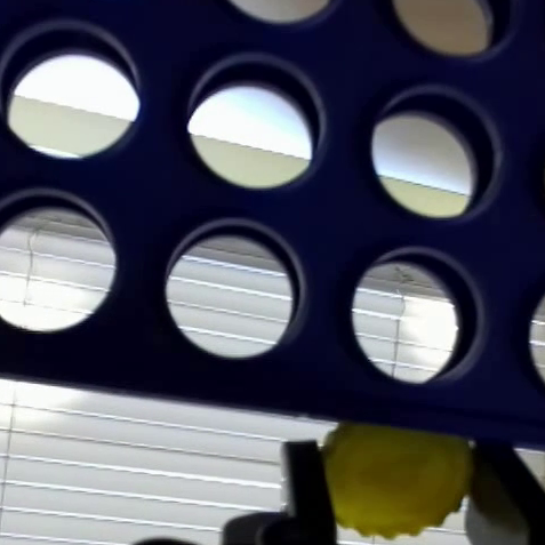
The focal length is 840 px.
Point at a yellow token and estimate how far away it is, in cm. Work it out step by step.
Position in the image: (399, 470)
Opposite edges: (387, 537), (400, 430)
Size in the image = √((400 - 387)² + (537 - 430)²) = 108 px
Actual size ≈ 2.0 cm
Distance = focal length · actual size / size in the image = 840 · 2.0 / 108 = 15.6 cm
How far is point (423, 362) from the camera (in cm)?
77.3
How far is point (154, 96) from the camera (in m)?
0.155
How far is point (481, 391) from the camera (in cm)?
15.8
